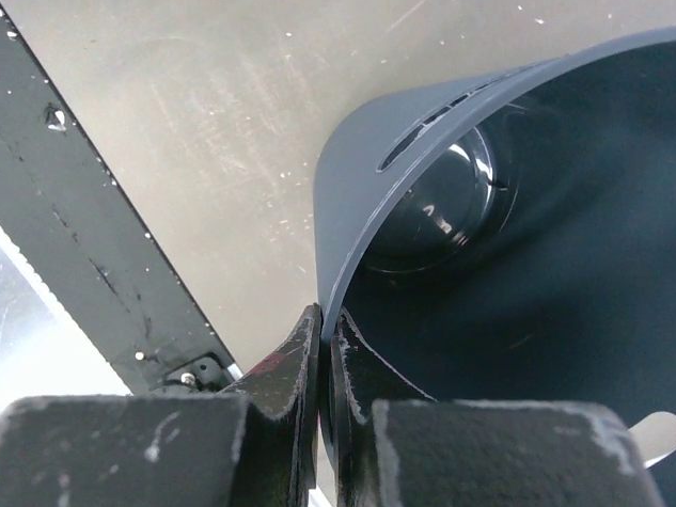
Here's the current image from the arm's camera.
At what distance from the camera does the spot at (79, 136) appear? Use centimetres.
Approximately 35.5 cm
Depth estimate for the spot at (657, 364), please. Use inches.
Approximately 6.9 in
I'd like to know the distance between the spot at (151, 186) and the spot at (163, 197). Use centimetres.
Approximately 1.5 cm
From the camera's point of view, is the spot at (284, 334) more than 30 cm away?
Yes
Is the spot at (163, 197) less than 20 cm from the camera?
No
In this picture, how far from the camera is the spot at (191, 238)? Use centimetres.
Approximately 38.4 cm
